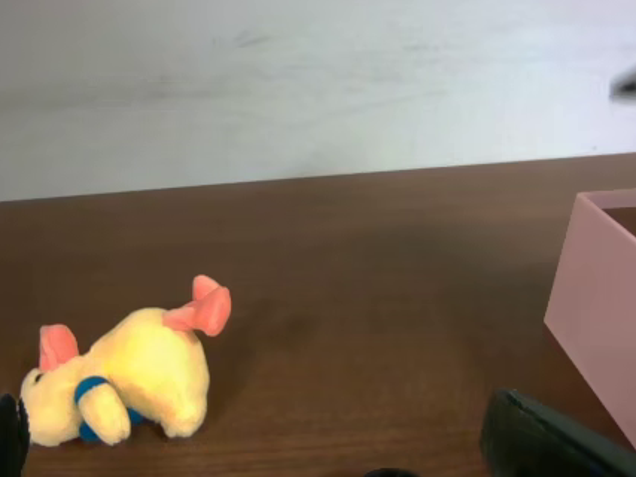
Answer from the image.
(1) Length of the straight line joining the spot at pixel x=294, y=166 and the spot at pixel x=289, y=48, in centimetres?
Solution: Somewhere around 14.1 centimetres.
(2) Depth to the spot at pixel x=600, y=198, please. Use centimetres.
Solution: The camera is 30.5 centimetres from the spot at pixel x=600, y=198.
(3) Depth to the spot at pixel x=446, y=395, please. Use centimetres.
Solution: It's roughly 31.3 centimetres from the lens.
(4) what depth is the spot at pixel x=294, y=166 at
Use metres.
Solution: Somewhere near 0.615 metres.
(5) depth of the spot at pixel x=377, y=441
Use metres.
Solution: About 0.283 metres from the camera.
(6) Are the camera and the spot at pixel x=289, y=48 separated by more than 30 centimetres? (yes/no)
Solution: yes
